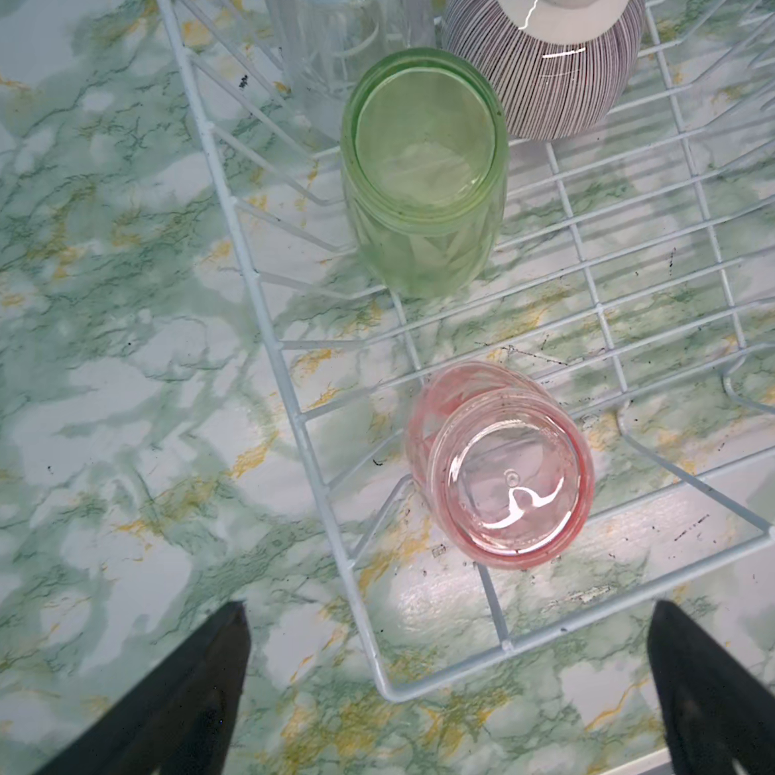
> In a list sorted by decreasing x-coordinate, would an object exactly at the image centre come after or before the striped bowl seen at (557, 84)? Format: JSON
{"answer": "after"}
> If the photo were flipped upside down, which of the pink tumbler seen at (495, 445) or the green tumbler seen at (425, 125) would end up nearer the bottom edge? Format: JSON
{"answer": "the green tumbler"}
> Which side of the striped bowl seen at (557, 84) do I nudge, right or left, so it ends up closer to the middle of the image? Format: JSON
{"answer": "right"}
